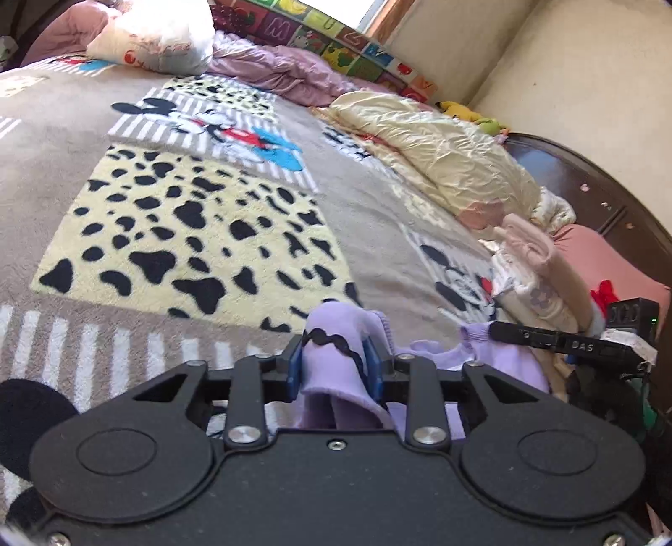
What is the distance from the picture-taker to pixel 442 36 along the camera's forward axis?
131.8 centimetres

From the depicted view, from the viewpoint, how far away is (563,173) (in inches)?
43.52

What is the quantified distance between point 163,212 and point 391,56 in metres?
1.562

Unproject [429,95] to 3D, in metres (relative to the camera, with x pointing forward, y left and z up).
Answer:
(1.557, -0.528, 1.013)

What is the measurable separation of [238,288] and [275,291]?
0.114 ft

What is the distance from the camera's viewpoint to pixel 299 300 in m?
0.279

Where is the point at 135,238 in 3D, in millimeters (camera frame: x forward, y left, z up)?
(226, 172, 27)

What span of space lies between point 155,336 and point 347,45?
5.175 ft

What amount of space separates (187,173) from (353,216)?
0.835 feet

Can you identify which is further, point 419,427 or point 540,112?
point 540,112

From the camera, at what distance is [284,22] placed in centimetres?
109.0

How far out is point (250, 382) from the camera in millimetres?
84

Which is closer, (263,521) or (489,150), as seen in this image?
(263,521)

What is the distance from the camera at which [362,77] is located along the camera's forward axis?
55.42 inches

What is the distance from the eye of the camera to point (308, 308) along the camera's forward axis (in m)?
0.278

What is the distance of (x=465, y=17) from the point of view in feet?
4.061

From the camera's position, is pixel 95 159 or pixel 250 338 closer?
pixel 250 338

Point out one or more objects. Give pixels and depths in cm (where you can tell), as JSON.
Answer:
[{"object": "cream quilt", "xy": [441, 156], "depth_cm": 84.9}, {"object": "dark headboard", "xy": [588, 185], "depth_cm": 100.1}, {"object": "patterned bed blanket", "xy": [168, 235], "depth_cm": 24.9}, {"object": "lilac knit garment", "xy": [336, 336]}]
